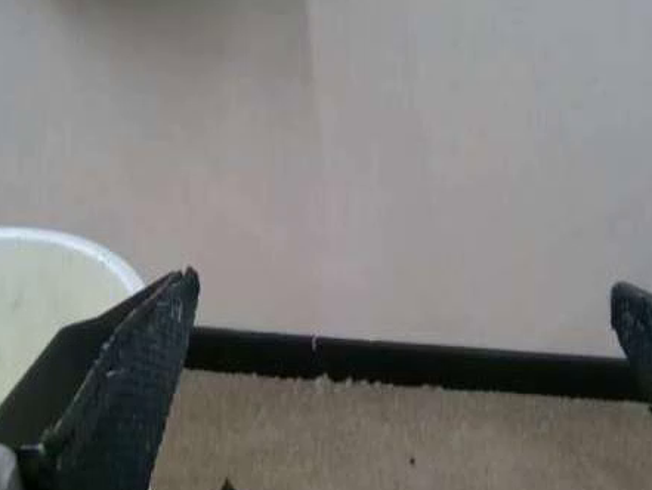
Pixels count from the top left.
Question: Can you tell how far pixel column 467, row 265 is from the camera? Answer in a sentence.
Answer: Pixel column 467, row 265 has a depth from the camera of 0.608 m.

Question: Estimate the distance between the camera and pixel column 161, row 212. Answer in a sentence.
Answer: Pixel column 161, row 212 appears at a camera distance of 0.607 m.

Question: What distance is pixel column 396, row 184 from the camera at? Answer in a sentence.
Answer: The camera sees pixel column 396, row 184 at a depth of 0.579 m.

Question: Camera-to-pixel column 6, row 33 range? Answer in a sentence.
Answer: The camera depth at pixel column 6, row 33 is 0.546 m.

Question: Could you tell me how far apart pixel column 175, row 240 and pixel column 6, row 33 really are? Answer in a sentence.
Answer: Pixel column 6, row 33 lies at a distance from pixel column 175, row 240 of about 0.245 m.

